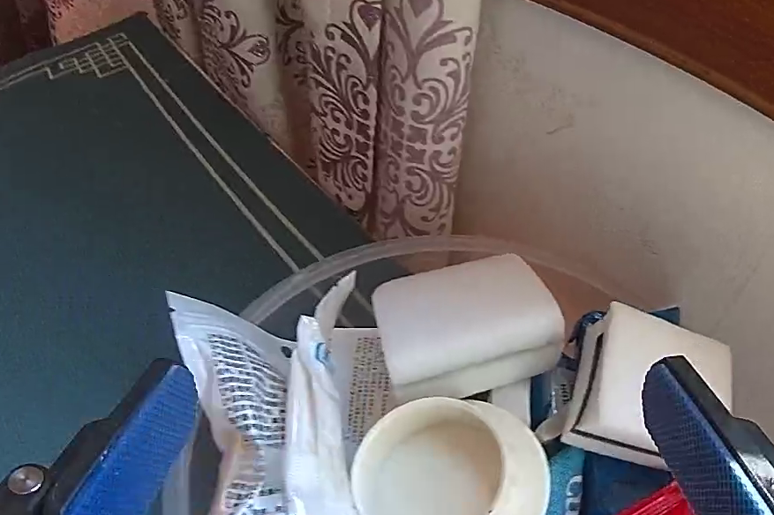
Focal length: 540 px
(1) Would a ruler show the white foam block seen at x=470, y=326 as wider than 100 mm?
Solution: no
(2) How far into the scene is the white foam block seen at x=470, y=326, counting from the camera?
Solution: 176 mm
